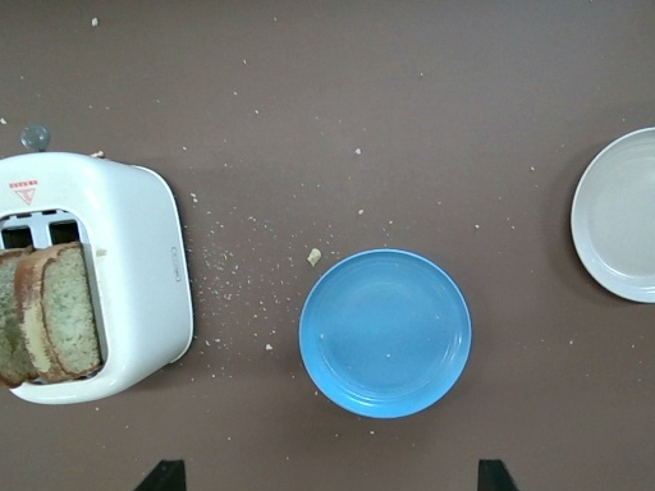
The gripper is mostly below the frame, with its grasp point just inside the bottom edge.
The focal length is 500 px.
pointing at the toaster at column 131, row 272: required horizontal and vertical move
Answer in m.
Left 0.200 meters / up 0.047 meters
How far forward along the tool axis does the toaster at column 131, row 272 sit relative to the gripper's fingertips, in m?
About 0.282 meters
